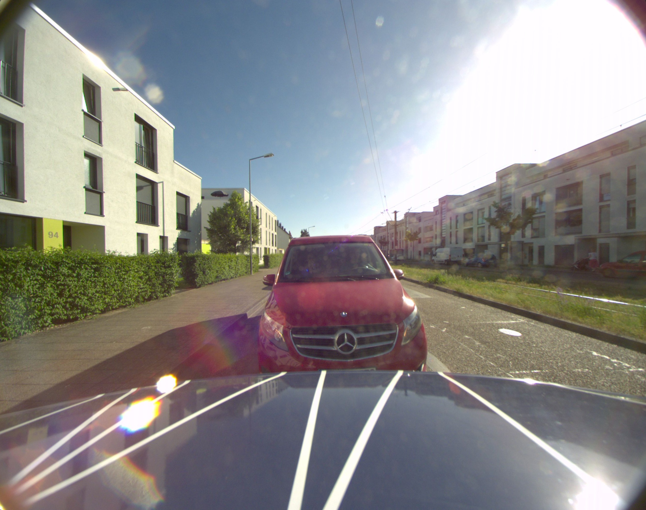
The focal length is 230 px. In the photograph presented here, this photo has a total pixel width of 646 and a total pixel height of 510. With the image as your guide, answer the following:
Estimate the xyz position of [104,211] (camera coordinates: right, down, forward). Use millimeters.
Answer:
(-8952, -1885, 9243)

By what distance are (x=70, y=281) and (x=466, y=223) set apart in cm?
4658

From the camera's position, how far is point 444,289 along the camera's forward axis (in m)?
8.94

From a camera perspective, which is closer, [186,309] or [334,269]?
[334,269]

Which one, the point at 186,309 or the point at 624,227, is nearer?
the point at 186,309

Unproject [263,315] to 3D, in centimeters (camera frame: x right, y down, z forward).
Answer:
(-78, 73, 288)

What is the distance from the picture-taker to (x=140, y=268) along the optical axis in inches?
255

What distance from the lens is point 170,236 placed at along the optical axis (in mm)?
13246

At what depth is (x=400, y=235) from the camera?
7000cm

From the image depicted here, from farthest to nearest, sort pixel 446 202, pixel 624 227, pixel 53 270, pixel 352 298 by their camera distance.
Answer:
1. pixel 446 202
2. pixel 624 227
3. pixel 53 270
4. pixel 352 298

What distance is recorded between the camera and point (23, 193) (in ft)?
22.0

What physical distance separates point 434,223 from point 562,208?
29.6 metres

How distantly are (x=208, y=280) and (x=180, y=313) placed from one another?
179 inches

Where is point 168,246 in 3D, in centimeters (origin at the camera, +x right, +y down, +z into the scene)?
(-897, -61, 1307)

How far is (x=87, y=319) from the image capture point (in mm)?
5104

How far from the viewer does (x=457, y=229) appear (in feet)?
138

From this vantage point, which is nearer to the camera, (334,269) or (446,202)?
(334,269)

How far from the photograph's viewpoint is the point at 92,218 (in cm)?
875

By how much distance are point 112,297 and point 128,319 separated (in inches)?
30.4

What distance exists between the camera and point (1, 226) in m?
7.17

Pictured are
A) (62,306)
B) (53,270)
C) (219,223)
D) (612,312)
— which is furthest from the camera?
(219,223)

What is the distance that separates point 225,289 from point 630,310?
13391 mm

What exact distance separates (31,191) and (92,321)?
5157mm
